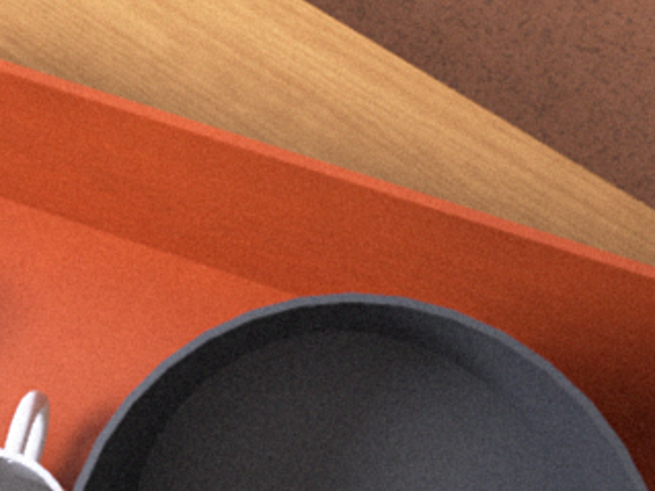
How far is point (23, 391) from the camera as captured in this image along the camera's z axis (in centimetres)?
55.7

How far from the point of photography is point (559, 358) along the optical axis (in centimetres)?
56.2

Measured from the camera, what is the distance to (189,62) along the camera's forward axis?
64.3 centimetres

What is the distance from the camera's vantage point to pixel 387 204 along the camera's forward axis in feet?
1.481

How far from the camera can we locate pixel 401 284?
53.2 cm

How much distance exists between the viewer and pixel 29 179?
0.552 meters
